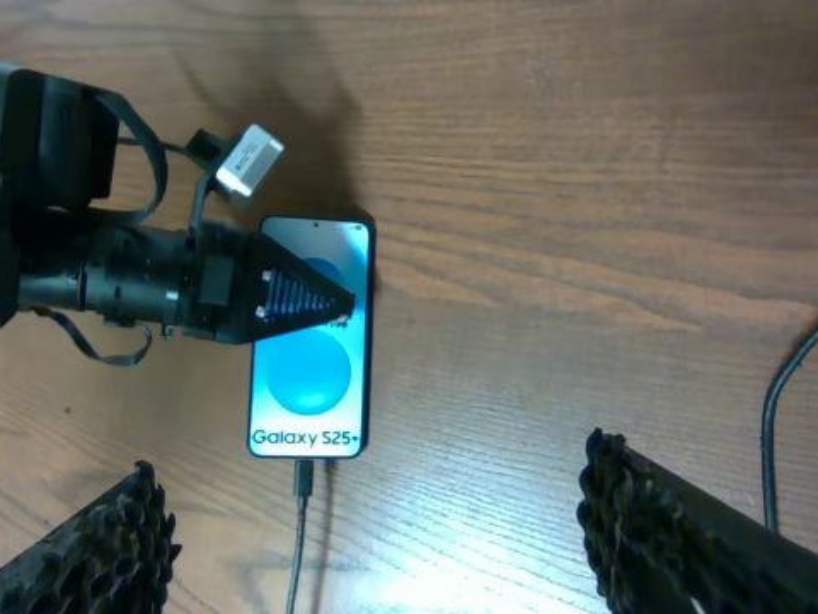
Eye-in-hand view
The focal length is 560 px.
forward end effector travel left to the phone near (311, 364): 248 millimetres
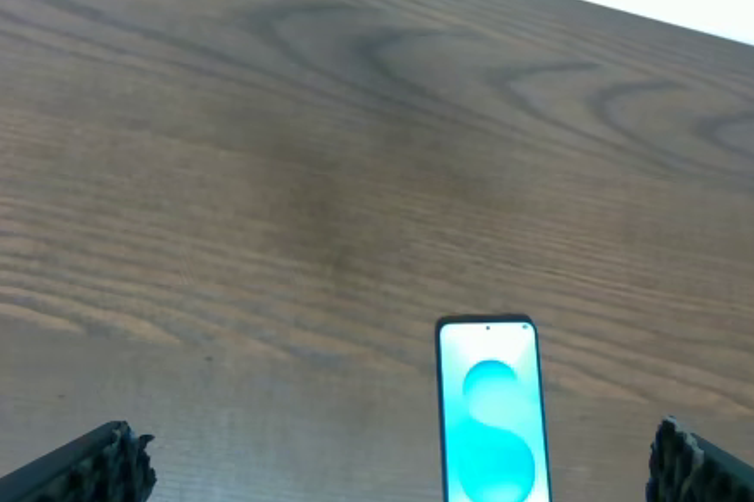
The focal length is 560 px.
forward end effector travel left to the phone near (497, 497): 200 millimetres
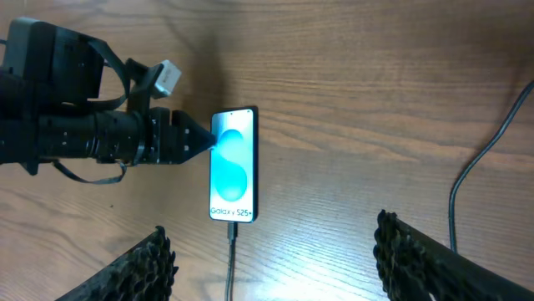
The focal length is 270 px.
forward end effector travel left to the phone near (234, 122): 297 millimetres
